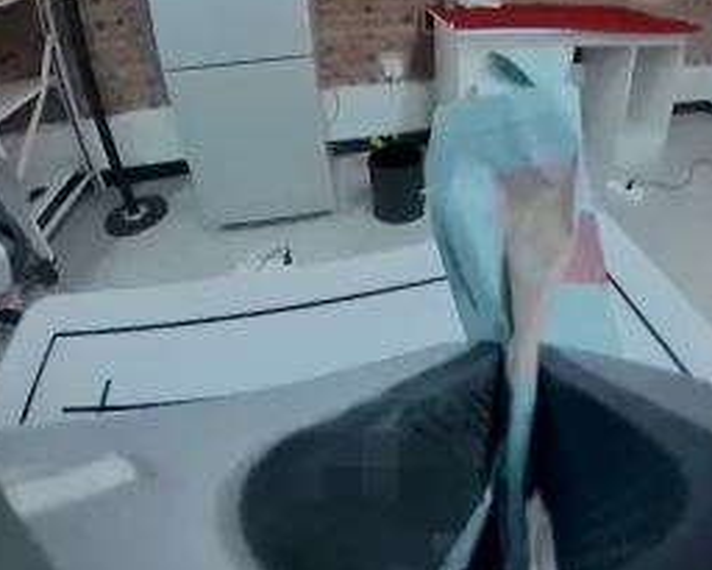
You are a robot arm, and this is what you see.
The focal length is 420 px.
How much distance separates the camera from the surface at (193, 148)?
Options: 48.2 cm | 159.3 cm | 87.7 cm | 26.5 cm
159.3 cm
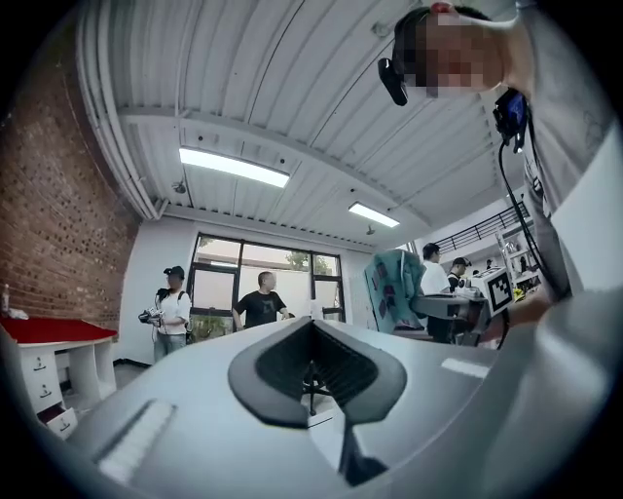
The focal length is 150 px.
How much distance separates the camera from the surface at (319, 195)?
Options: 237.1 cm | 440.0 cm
237.1 cm
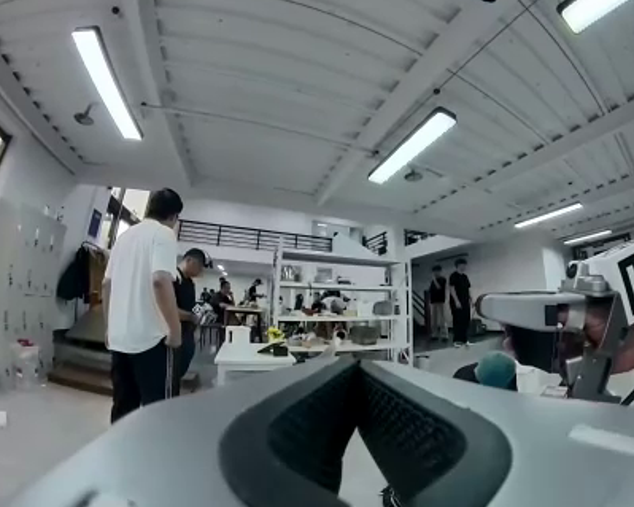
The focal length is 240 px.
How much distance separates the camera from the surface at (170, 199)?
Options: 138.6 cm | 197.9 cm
138.6 cm
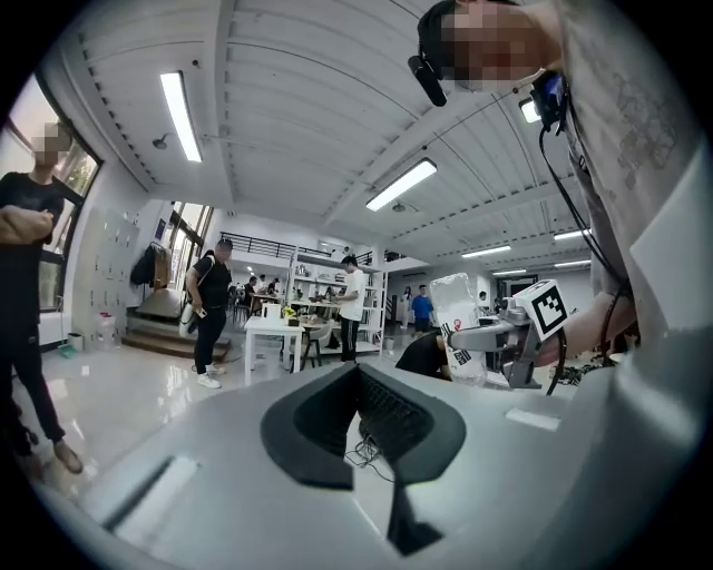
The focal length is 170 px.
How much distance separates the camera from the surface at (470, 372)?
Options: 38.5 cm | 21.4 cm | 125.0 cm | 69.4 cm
21.4 cm
